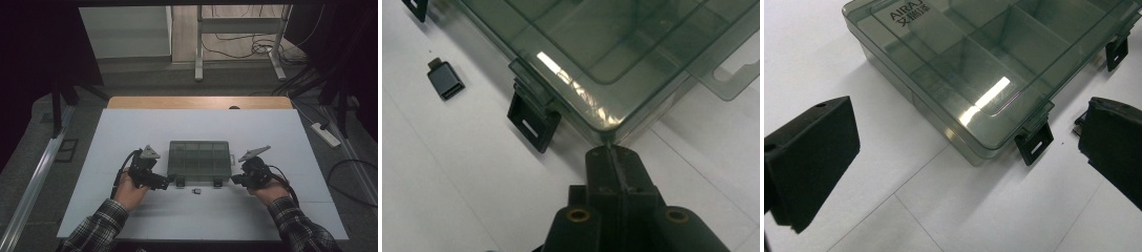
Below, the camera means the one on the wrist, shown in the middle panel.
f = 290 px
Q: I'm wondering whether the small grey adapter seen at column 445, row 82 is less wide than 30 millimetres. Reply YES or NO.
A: YES.
